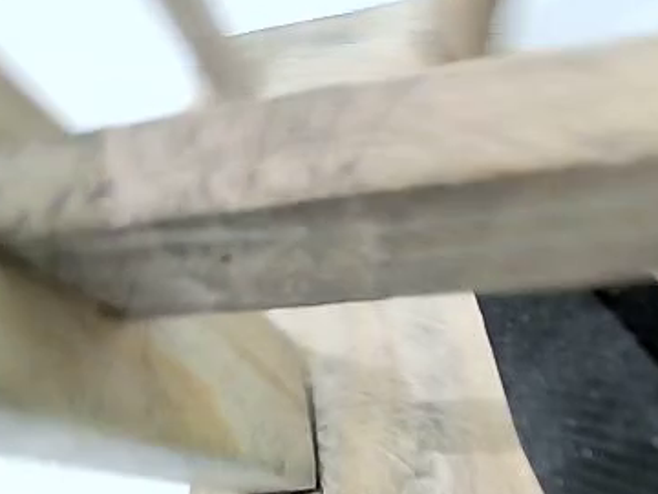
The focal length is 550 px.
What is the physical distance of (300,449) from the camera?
13.3 centimetres

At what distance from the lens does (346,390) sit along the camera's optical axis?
15.5 centimetres

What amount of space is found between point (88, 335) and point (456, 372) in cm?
11.8

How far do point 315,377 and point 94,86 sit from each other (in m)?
0.222

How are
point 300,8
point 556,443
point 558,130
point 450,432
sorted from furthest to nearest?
point 300,8 → point 450,432 → point 556,443 → point 558,130

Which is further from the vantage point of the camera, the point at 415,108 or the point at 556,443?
the point at 556,443

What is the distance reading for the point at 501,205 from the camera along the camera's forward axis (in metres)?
0.045

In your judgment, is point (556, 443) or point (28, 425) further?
point (556, 443)

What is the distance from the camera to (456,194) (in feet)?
0.141

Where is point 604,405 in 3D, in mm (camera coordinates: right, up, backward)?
(27, -16, -63)

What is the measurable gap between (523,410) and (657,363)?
26 millimetres

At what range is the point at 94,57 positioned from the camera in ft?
1.004

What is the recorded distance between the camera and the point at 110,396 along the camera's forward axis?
6.0 centimetres

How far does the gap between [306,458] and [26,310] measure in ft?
0.330

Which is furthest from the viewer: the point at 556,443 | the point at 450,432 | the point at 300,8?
the point at 300,8

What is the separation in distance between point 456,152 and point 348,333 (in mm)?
128

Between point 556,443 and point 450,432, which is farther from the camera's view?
point 450,432

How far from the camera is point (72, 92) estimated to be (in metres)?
0.287

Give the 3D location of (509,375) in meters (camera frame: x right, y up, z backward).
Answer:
(0.024, -0.017, -0.082)

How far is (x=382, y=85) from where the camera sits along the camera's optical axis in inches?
1.72

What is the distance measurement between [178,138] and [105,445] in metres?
0.039

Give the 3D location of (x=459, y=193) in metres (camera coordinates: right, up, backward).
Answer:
(0.009, 0.004, -0.043)

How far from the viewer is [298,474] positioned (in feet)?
0.445
